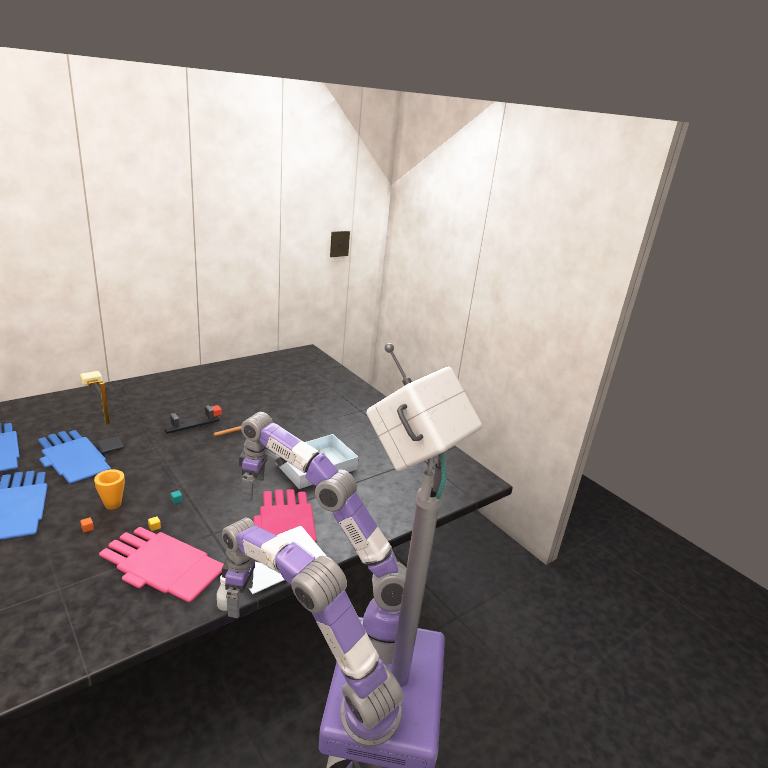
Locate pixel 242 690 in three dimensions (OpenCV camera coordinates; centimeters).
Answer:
(-64.5, 139.7, 266.0)

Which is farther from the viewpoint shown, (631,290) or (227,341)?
(227,341)

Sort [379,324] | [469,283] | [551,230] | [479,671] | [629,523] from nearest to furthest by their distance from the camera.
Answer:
[479,671] < [551,230] < [469,283] < [629,523] < [379,324]

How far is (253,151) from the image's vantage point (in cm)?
336.3

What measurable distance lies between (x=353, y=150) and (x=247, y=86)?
0.792m

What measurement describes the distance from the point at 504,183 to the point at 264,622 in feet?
8.821

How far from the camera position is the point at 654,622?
326.0cm

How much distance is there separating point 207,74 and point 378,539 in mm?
2646

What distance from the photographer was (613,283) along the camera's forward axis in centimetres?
285.0

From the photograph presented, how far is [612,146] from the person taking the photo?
271.5 centimetres

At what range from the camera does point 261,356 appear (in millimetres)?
3861

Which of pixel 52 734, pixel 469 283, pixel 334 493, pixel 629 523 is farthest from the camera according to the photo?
pixel 629 523

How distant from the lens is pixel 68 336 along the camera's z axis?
3.176 metres

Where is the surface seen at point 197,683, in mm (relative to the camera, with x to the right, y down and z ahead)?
(-853, 1370, 2669)

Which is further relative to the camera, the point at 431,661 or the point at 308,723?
the point at 308,723

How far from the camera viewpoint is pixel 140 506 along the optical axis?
7.998 ft

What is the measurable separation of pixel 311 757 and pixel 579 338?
232.2 cm

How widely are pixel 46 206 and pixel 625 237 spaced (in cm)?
280.3

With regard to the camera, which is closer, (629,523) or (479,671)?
(479,671)

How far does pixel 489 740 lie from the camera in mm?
2565

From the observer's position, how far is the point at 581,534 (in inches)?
152.61

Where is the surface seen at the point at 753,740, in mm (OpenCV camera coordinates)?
(1701, 1642, 2687)

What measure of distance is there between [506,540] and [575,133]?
2409 millimetres
